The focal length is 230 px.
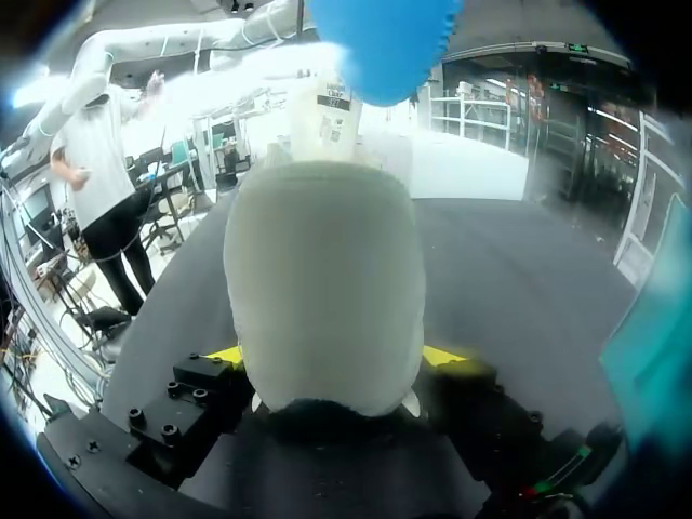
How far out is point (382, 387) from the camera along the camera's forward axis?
0.07 m

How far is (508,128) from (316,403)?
138.62 inches

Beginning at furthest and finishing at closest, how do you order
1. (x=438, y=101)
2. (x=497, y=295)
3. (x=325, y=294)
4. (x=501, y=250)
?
(x=438, y=101)
(x=501, y=250)
(x=497, y=295)
(x=325, y=294)

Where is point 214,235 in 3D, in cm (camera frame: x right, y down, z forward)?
(-18.2, -3.7, 29.8)

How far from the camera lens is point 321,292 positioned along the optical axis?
0.06 meters

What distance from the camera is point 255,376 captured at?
70mm

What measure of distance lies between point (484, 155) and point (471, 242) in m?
0.21

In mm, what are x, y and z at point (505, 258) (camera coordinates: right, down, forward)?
(189, -2, 209)

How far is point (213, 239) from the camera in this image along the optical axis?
28.6cm

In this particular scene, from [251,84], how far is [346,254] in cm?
169.3

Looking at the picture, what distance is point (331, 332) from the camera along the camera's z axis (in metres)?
0.06

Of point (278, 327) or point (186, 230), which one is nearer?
point (278, 327)

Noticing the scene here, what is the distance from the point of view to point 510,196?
0.36 metres

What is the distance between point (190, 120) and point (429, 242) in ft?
6.88

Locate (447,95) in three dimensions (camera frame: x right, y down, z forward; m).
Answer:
(2.303, -3.515, 3.509)

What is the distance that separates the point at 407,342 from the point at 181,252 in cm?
31.5

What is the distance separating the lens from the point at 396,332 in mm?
67

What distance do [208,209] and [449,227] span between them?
196.0 cm

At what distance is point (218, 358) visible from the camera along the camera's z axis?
0.267ft

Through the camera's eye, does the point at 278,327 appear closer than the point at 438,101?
Yes

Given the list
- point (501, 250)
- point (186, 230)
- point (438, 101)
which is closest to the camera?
point (501, 250)

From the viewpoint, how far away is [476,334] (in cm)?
13.8

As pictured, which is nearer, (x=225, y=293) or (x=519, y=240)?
(x=225, y=293)
